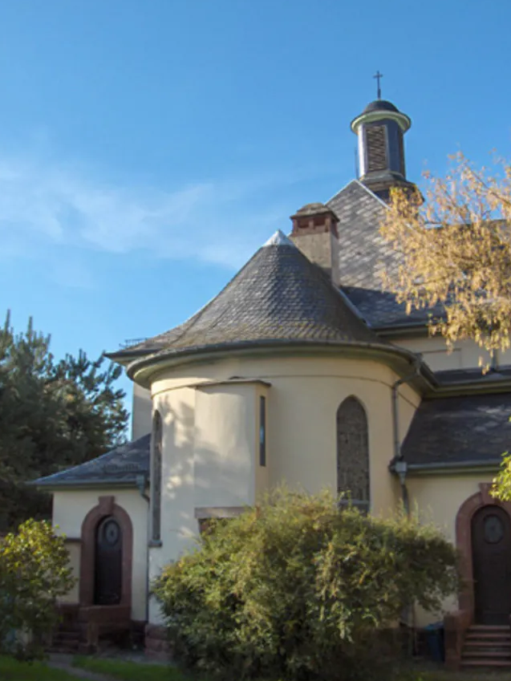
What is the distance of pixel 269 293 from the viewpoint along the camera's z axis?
1626cm

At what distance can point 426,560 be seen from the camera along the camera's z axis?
11742 millimetres

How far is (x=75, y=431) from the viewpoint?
91.8ft

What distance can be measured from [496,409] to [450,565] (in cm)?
559

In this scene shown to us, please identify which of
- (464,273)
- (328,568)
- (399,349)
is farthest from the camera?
(399,349)

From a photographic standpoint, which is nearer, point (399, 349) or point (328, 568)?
point (328, 568)

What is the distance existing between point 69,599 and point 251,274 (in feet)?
24.8

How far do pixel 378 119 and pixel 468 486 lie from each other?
17.0 meters

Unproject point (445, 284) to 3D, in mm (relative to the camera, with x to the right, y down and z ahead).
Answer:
(2915, -861, 13191)

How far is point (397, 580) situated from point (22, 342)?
18895 millimetres

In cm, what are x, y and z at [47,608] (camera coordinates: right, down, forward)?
(-295, 381, 1232)

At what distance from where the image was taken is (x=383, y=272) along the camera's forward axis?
13866 millimetres

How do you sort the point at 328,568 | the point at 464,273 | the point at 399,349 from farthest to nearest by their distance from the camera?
the point at 399,349
the point at 464,273
the point at 328,568

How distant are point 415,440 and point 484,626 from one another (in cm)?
367

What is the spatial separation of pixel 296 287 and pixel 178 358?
267cm

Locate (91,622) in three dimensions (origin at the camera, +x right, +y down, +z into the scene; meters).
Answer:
(-2.97, 5.11, 15.71)

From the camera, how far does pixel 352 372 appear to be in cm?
1532

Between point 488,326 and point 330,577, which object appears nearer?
point 330,577

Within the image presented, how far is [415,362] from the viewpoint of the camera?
1606cm

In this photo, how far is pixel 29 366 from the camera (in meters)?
27.0

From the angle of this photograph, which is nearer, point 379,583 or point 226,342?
point 379,583

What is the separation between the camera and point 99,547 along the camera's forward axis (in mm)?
17849

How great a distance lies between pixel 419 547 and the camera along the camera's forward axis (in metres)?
11.8
